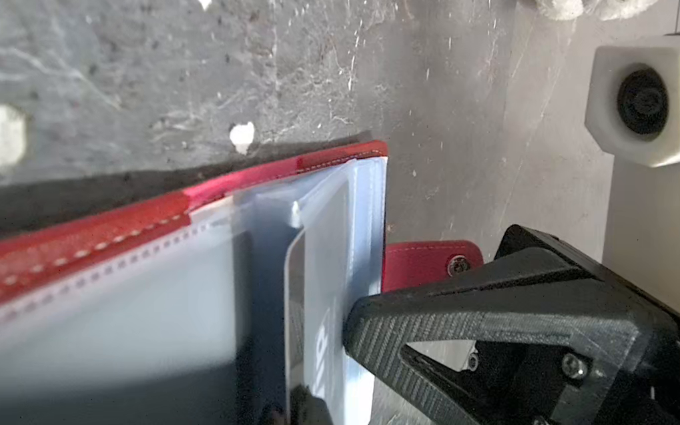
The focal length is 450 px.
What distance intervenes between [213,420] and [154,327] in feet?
0.086

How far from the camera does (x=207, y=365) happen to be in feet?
0.273

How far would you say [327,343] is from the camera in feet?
0.405

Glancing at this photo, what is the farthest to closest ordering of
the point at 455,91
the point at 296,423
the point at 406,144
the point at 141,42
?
1. the point at 455,91
2. the point at 406,144
3. the point at 296,423
4. the point at 141,42

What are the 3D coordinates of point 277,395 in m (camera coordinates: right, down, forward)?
(-0.013, 0.035, 0.095)

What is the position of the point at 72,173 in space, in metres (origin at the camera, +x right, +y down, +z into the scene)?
(-0.038, -0.005, 0.059)

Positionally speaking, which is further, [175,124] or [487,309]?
[487,309]

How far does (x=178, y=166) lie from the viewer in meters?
0.078

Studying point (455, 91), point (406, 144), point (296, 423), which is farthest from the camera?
point (455, 91)

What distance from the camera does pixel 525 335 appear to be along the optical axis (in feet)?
0.450

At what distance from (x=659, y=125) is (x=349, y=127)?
0.087 meters

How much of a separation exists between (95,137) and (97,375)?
0.032 meters

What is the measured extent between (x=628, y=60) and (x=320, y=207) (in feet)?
0.333

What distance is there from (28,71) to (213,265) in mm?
42

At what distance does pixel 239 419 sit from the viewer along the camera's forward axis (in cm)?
9.5

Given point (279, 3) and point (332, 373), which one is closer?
point (279, 3)

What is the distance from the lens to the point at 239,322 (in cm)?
9.0

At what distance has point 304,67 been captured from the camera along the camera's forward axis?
115 millimetres

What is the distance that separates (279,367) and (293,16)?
0.249ft

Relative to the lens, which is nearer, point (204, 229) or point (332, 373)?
point (204, 229)

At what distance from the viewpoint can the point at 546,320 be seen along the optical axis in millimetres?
135

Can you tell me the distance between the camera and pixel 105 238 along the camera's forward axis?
0.061 m

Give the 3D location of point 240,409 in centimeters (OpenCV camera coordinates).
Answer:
(-2.1, 3.8, 9.4)
